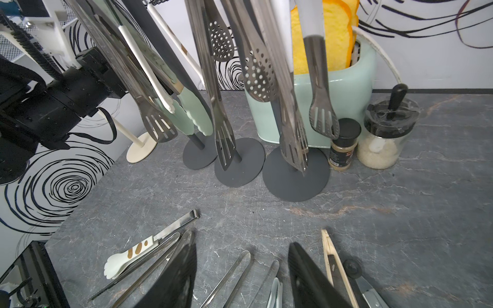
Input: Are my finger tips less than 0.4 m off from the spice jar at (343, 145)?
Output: yes
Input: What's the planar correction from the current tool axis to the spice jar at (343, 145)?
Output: 0.164 m right, 0.028 m down
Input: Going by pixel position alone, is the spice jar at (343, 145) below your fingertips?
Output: no
